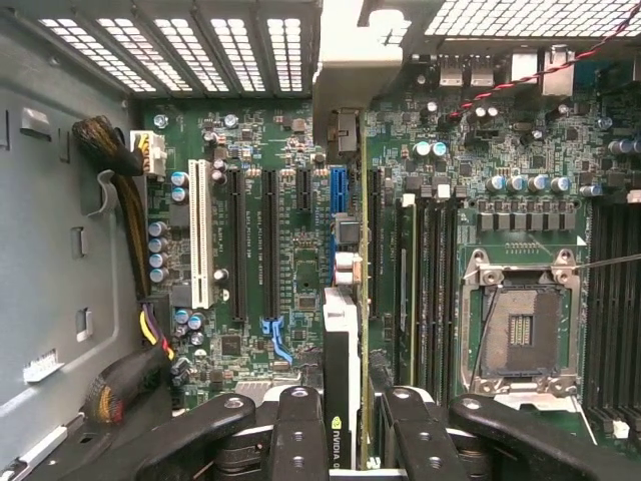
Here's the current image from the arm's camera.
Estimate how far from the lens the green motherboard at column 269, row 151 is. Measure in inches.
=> Approx. 9 in.
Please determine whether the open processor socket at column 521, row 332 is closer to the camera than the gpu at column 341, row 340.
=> Nope.
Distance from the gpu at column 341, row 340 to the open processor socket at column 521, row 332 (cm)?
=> Approx. 17 cm.
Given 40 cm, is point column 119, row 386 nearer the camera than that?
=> Yep.
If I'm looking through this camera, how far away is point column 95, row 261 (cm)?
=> Approx. 19 cm.
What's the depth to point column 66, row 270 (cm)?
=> Approx. 17 cm.
